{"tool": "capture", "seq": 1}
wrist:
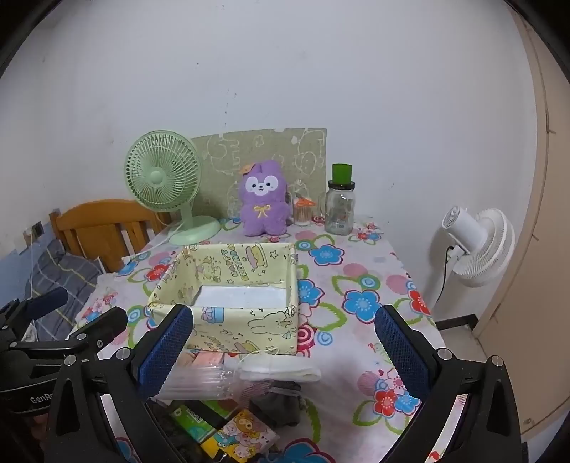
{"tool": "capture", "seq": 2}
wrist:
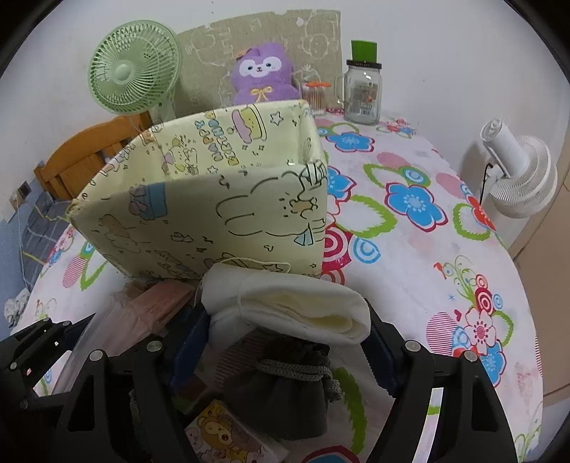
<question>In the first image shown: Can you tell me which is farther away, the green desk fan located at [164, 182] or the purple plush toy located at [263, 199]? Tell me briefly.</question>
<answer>Farther: the purple plush toy</answer>
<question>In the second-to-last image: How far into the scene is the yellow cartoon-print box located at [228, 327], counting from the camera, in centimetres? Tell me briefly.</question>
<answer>About 24.5 cm.</answer>
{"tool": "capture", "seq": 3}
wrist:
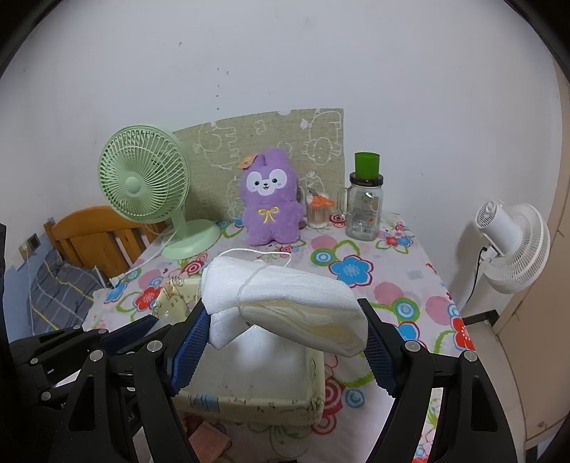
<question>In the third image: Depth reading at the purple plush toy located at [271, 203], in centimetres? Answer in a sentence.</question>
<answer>I'd say 46.2 cm.</answer>
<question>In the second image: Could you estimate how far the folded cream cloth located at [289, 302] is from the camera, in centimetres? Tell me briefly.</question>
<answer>8.7 cm from the camera.</answer>
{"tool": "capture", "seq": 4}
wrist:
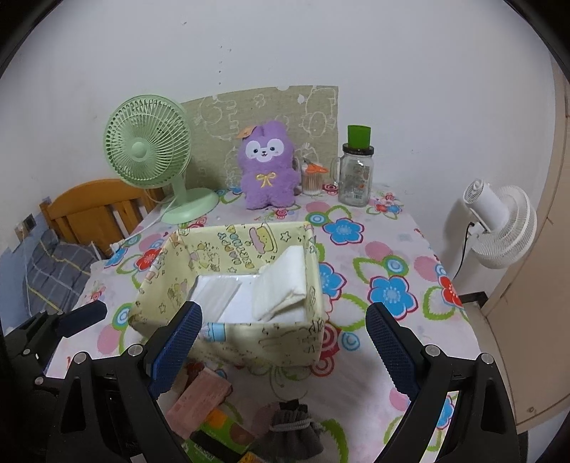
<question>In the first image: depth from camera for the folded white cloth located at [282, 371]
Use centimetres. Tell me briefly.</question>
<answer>Looks like 21.5 cm.</answer>
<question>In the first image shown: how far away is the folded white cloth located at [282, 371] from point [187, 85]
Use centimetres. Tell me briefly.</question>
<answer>roughly 77.2 cm</answer>
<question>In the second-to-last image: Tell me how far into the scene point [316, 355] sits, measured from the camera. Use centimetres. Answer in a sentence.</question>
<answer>The camera is 16.8 cm from point [316, 355].</answer>
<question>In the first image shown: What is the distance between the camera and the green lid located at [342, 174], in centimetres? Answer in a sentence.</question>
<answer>That's 51.7 cm.</answer>
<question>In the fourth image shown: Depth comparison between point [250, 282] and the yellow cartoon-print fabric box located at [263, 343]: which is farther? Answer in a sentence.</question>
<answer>Point [250, 282] is deeper.</answer>
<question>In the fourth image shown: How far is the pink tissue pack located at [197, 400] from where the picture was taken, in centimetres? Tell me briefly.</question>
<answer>About 18.2 cm from the camera.</answer>
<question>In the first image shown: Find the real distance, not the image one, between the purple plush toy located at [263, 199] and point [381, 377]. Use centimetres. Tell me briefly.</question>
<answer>About 49.0 cm, straight-line.</answer>
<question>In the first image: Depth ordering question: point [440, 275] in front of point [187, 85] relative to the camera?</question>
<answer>No.</answer>
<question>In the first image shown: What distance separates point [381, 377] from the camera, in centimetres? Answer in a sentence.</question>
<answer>The depth is 23.5 cm.</answer>
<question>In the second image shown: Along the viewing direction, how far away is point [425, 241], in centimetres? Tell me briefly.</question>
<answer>About 18.2 cm from the camera.</answer>
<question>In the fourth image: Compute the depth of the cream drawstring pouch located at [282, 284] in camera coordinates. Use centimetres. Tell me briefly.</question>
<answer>About 23.4 cm.</answer>
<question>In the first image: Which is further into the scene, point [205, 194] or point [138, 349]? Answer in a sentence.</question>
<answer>The farther one is point [205, 194].</answer>
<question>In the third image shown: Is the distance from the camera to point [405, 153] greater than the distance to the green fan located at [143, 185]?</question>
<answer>Yes.</answer>
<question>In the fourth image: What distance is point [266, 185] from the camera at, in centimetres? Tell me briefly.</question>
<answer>48.4 cm, roughly.</answer>
